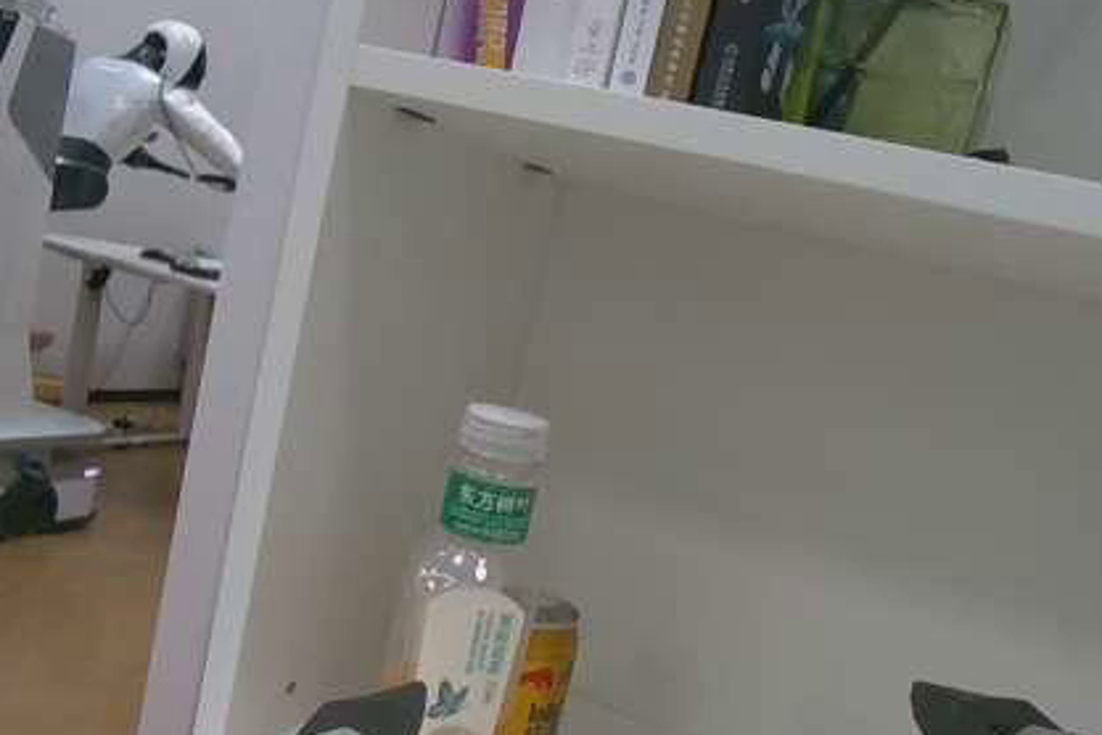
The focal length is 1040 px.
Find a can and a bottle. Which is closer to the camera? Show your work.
Can: pixel (545, 680), depth ~ 55.6 cm
Bottle: pixel (897, 59), depth ~ 48.5 cm
Depths: 48.5 < 55.6
Closer to the camera: bottle
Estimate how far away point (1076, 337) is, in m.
0.58
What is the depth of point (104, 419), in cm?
395.5
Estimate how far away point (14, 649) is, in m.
2.15
